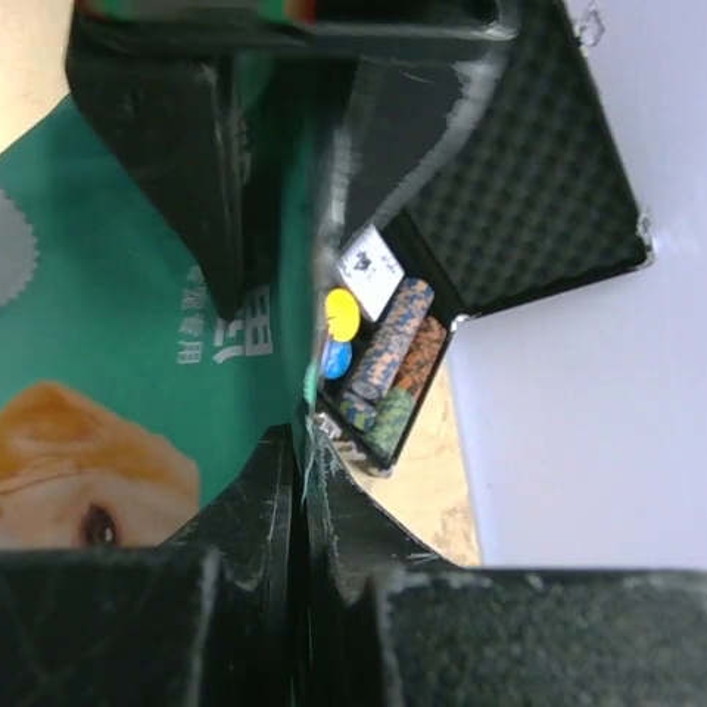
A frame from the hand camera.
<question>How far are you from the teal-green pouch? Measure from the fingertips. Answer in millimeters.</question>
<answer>81mm.</answer>
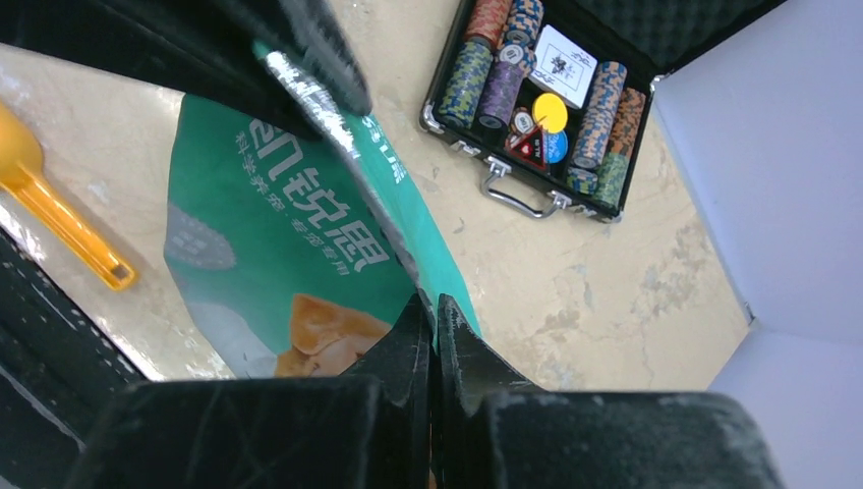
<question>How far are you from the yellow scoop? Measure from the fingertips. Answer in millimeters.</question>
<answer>387mm.</answer>
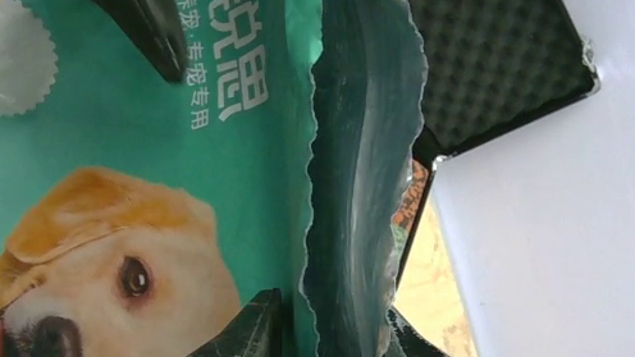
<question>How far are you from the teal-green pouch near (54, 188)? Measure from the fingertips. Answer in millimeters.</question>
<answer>98mm.</answer>
